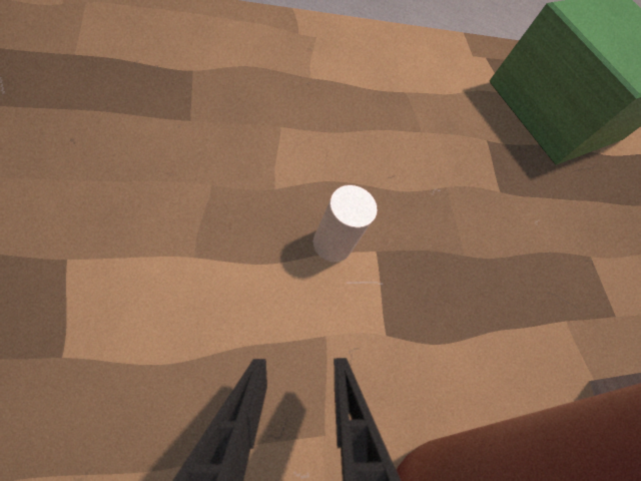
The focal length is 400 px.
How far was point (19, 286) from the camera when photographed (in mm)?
125

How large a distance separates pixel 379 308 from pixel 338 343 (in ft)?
0.069

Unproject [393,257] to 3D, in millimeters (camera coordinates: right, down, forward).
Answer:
(29, 7, 159)

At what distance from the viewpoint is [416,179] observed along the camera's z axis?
0.180 metres

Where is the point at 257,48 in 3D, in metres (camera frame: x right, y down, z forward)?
(-0.031, -0.094, 0.195)

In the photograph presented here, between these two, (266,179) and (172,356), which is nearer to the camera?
(172,356)

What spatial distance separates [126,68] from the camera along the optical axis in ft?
0.566

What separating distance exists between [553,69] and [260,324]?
7.04 inches

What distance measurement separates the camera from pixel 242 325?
135 mm

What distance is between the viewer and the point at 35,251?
0.131 meters

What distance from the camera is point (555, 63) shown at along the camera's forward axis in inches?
7.37

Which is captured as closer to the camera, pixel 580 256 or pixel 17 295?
pixel 17 295

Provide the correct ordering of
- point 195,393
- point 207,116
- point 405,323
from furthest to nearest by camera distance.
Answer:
point 207,116 > point 405,323 > point 195,393

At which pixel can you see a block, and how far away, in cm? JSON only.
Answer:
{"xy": [576, 76], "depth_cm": 18.1}

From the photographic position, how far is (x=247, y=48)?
0.636ft

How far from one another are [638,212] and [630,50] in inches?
3.09

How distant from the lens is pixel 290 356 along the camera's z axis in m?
0.134

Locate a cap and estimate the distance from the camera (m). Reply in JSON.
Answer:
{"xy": [344, 222], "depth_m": 0.127}
